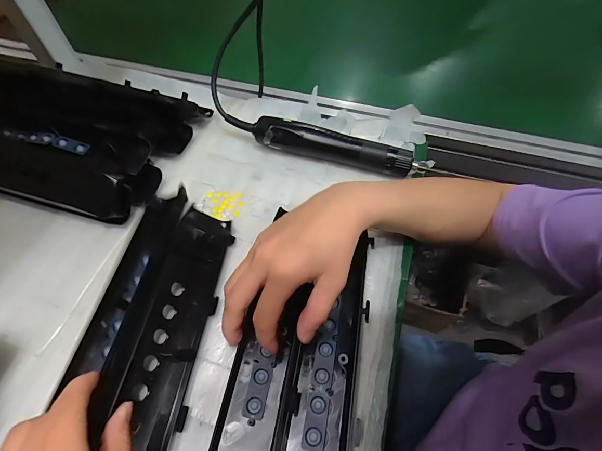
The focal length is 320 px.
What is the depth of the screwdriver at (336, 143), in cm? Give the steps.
Edge pixels: (252, 130), (420, 168)
Physical size across the view ≈ 21.6 cm
Size in the image = √((420 - 252)² + (168 - 130)²) = 172 px
Distance from the camera = focal length × physical size / size in the image = 320 × 21.6 / 172 = 40.2 cm
